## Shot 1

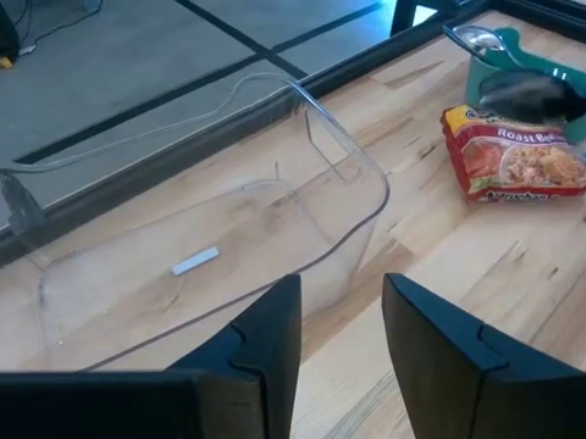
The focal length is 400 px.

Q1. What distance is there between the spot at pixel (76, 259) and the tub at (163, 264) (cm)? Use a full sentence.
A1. The tub at (163, 264) lies at a distance from the spot at pixel (76, 259) of about 7.5 cm.

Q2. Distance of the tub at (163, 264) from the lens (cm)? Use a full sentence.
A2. The camera is separated from the tub at (163, 264) by 33.5 cm.

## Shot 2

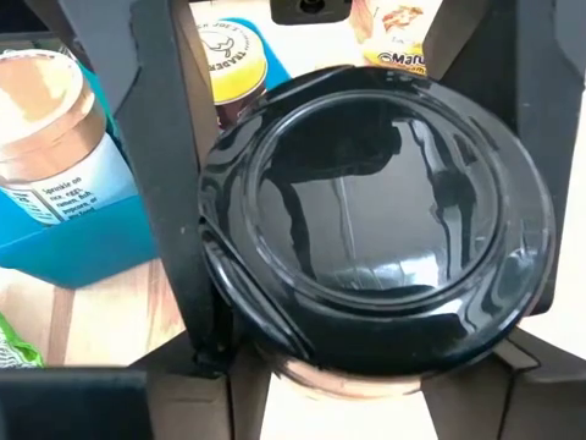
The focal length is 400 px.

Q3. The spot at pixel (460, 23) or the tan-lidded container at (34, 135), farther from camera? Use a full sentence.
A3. Of the pair the spot at pixel (460, 23) and the tan-lidded container at (34, 135), the one farther out is the tan-lidded container at (34, 135).

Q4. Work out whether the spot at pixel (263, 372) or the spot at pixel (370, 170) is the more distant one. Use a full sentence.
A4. Comparing the spot at pixel (370, 170) and the spot at pixel (263, 372), the more distant object is the spot at pixel (263, 372).

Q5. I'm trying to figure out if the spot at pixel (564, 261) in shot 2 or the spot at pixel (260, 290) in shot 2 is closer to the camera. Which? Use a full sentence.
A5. From the camera's viewpoint, the closer of the spot at pixel (564, 261) in shot 2 and the spot at pixel (260, 290) in shot 2 is the spot at pixel (260, 290) in shot 2.

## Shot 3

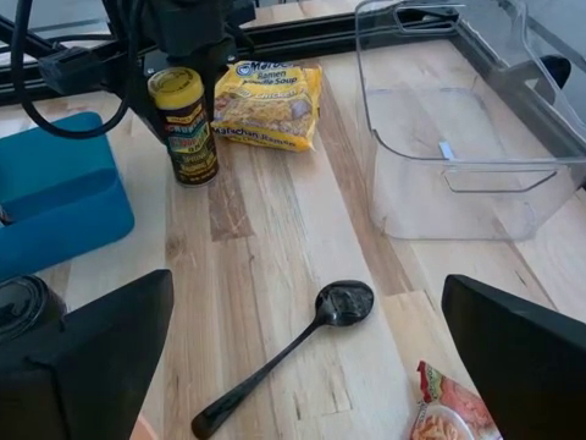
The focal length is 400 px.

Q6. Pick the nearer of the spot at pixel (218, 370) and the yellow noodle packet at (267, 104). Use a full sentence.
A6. Looking at the spot at pixel (218, 370) and the yellow noodle packet at (267, 104), the camera sits closer to the spot at pixel (218, 370).

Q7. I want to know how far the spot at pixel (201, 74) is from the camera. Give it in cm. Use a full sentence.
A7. The spot at pixel (201, 74) appears at a camera distance of 35.8 cm.

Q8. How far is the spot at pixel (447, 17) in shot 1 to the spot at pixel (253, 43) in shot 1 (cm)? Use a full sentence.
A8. The Euclidean distance from the spot at pixel (447, 17) in shot 1 to the spot at pixel (253, 43) in shot 1 measures 200.9 cm.

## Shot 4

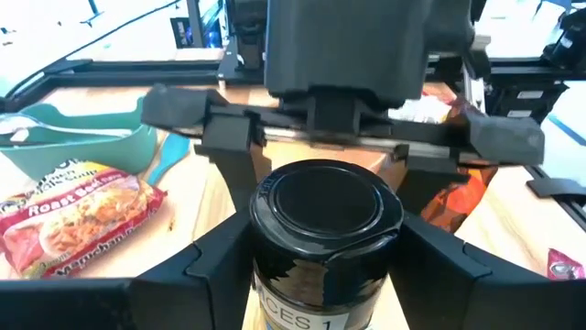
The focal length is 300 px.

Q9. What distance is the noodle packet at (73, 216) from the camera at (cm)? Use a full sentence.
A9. In camera coordinates, the noodle packet at (73, 216) has a depth of 25.2 cm.

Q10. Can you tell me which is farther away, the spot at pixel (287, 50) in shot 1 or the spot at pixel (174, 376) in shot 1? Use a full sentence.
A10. Of the spot at pixel (287, 50) in shot 1 and the spot at pixel (174, 376) in shot 1, the more remote from the camera is the spot at pixel (287, 50) in shot 1.

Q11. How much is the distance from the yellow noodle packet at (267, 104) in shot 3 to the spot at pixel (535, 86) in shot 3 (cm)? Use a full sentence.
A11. Measured in 3D, the distance from the yellow noodle packet at (267, 104) in shot 3 to the spot at pixel (535, 86) in shot 3 is 29.3 cm.

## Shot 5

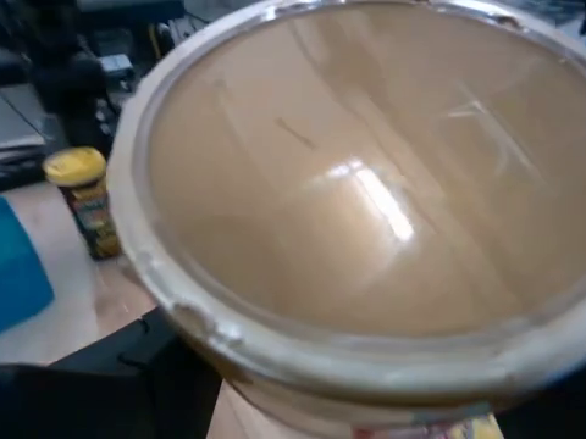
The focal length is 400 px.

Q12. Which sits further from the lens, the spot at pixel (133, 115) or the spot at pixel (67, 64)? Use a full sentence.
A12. Given the spot at pixel (67, 64) and the spot at pixel (133, 115), the farther one from the lens is the spot at pixel (67, 64).

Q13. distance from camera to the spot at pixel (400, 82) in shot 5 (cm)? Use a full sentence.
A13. The estimated depth of the spot at pixel (400, 82) in shot 5 from the camera is 9.7 cm.

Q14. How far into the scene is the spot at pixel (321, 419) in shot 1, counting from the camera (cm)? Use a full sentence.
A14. The estimated depth of the spot at pixel (321, 419) in shot 1 from the camera is 25.3 cm.

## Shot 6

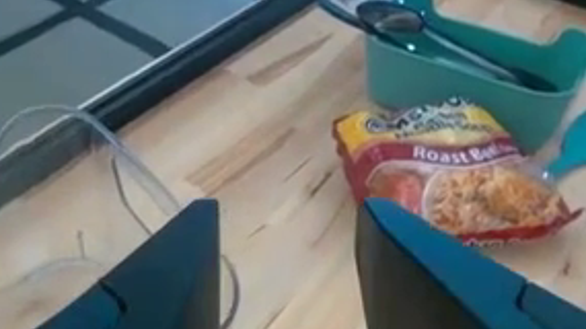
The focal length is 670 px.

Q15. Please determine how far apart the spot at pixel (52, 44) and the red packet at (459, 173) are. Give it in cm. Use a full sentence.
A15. The Euclidean distance from the spot at pixel (52, 44) to the red packet at (459, 173) measures 199.5 cm.

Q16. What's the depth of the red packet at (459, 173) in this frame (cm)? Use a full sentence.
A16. The range from the camera to the red packet at (459, 173) is 39.9 cm.

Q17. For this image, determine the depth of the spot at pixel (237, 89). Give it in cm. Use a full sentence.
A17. The picture puts the spot at pixel (237, 89) at a depth of 53.1 cm.

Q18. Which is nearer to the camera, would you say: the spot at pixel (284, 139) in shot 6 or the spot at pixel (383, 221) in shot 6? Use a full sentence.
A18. Measured from the camera, the closer of the spot at pixel (284, 139) in shot 6 and the spot at pixel (383, 221) in shot 6 is the spot at pixel (383, 221) in shot 6.

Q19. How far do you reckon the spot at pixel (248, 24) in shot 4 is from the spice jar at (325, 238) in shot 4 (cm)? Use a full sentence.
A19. The distance of the spot at pixel (248, 24) in shot 4 from the spice jar at (325, 238) in shot 4 is about 48.3 cm.

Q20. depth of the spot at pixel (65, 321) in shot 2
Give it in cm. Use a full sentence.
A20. By my estimate, the spot at pixel (65, 321) in shot 2 is 23.3 cm from the camera.

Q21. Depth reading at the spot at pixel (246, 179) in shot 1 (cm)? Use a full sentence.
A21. From where the picture was taken, the spot at pixel (246, 179) in shot 1 is about 39.4 cm away.

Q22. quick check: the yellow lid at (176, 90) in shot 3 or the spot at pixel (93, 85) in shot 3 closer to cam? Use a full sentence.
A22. Depth-wise, of the yellow lid at (176, 90) in shot 3 and the spot at pixel (93, 85) in shot 3, the nearer is the spot at pixel (93, 85) in shot 3.

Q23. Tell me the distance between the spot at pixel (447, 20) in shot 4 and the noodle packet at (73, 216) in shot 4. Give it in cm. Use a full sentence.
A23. Taking depth into account, the spot at pixel (447, 20) in shot 4 and the noodle packet at (73, 216) in shot 4 are 30.0 cm apart.

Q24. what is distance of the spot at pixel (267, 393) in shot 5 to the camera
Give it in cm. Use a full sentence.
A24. The picture puts the spot at pixel (267, 393) in shot 5 at a depth of 5.8 cm.

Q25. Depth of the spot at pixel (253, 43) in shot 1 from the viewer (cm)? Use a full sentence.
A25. By my estimate, the spot at pixel (253, 43) in shot 1 is 237.9 cm from the camera.

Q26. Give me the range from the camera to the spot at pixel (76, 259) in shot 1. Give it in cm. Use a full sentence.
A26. The spot at pixel (76, 259) in shot 1 lies at roughly 34.1 cm from the camera.

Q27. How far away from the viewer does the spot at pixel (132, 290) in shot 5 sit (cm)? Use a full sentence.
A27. By my estimate, the spot at pixel (132, 290) in shot 5 is 38.9 cm from the camera.

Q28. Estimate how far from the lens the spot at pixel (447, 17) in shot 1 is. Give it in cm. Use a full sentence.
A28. The distance between the lens and the spot at pixel (447, 17) in shot 1 is 57.6 cm.

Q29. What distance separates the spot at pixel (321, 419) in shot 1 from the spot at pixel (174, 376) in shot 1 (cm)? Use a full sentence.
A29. The segment joining the spot at pixel (321, 419) in shot 1 and the spot at pixel (174, 376) in shot 1 has a length of 24.8 cm.

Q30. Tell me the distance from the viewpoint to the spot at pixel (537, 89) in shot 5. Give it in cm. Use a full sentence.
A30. The spot at pixel (537, 89) in shot 5 has a depth from the camera of 8.7 cm.

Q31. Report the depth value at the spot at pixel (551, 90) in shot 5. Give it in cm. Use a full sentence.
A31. The depth of the spot at pixel (551, 90) in shot 5 is 8.5 cm.

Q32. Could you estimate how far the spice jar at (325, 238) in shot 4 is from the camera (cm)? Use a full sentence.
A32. The camera sees the spice jar at (325, 238) in shot 4 at a depth of 7.6 cm.

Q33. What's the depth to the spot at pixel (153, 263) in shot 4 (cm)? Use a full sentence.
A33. The estimated depth of the spot at pixel (153, 263) in shot 4 from the camera is 27.1 cm.

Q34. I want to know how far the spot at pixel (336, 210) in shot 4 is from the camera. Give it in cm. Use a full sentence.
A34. The spot at pixel (336, 210) in shot 4 has a depth from the camera of 8.4 cm.

